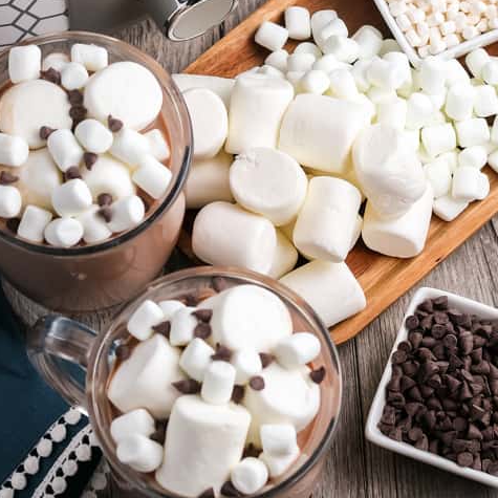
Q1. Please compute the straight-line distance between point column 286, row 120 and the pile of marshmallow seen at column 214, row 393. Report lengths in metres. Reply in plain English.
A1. Straight-line distance, point column 286, row 120 to the pile of marshmallow seen at column 214, row 393: 0.15 metres.

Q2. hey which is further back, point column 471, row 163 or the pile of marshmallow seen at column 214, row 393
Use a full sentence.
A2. Out of point column 471, row 163 and the pile of marshmallow seen at column 214, row 393, the one further from the camera is point column 471, row 163.

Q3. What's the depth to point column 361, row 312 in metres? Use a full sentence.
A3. The picture puts point column 361, row 312 at a depth of 0.79 metres.

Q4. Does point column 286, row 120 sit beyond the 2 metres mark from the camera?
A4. No.

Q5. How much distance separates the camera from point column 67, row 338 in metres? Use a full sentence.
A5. Point column 67, row 338 is at a depth of 0.72 metres.

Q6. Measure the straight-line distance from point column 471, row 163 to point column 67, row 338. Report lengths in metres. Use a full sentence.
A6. Measured in 3D, the distance from point column 471, row 163 to point column 67, row 338 is 0.20 metres.

